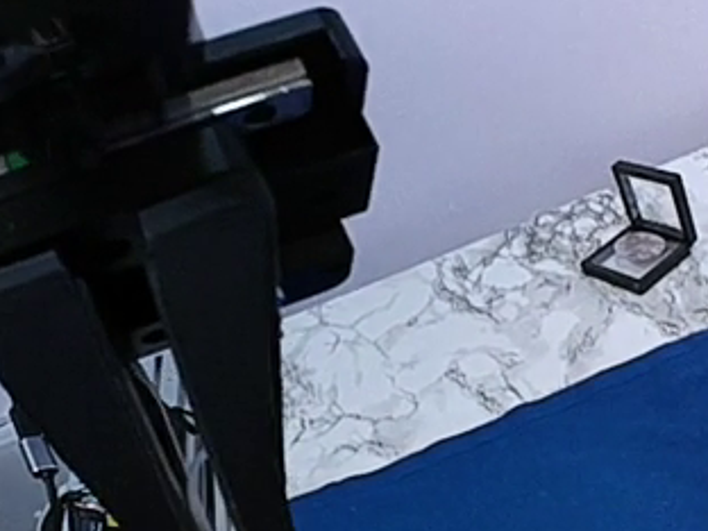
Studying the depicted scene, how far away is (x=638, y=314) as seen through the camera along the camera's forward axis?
572mm

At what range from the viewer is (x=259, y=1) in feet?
2.198

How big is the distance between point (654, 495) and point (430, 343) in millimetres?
254

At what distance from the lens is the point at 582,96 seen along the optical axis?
76.0cm

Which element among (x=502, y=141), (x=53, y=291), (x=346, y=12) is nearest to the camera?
(x=53, y=291)

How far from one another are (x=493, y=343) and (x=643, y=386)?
0.459 ft

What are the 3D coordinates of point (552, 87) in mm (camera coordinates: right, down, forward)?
(201, -178, 750)

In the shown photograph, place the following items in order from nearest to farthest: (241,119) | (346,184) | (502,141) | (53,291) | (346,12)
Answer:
(53,291) < (241,119) < (346,184) < (346,12) < (502,141)

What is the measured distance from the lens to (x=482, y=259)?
0.725 metres

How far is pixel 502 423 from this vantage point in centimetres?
52.0

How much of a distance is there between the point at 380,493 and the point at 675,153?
1.746 ft

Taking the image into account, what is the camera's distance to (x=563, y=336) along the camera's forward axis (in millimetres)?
581

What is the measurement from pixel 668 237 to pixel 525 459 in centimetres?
26.1

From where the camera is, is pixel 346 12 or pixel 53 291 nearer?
pixel 53 291

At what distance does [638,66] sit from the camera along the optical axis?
756 millimetres

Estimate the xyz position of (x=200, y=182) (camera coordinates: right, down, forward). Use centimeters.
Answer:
(-2.3, -1.2, 11.2)

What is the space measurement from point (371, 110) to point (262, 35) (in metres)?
0.614

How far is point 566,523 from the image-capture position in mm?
429

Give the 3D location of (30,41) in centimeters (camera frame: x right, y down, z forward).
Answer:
(-2.3, -1.6, 5.1)

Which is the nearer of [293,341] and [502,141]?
[293,341]

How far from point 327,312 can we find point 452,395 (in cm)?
20.2

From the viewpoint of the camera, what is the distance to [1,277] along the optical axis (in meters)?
0.103

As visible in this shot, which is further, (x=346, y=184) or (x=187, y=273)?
(x=346, y=184)
